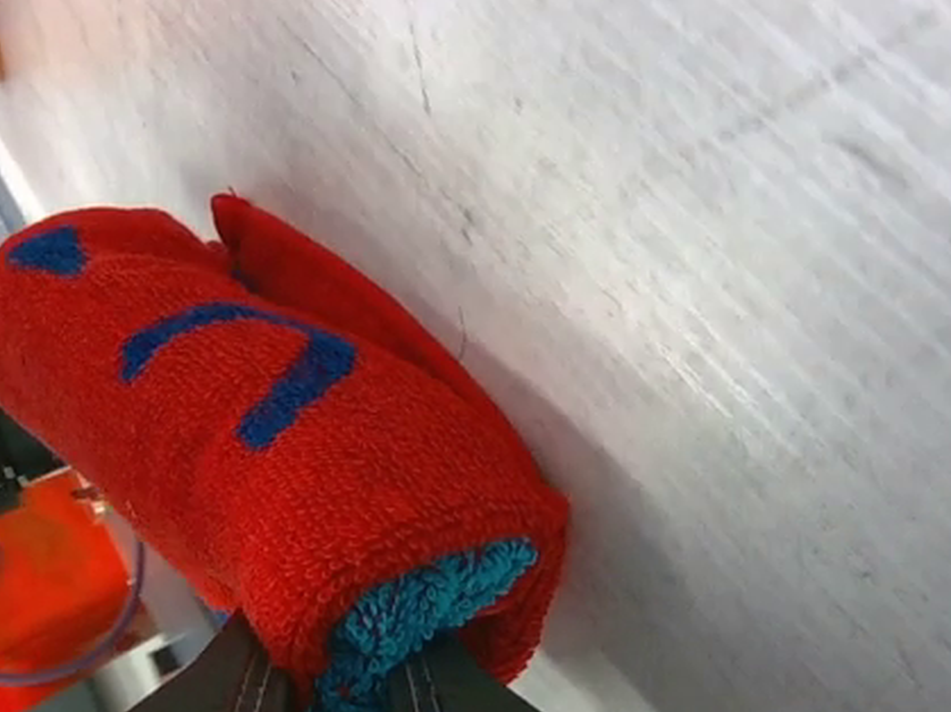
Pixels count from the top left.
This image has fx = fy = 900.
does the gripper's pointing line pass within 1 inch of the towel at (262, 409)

Nope

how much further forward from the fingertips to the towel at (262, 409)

0.7 centimetres

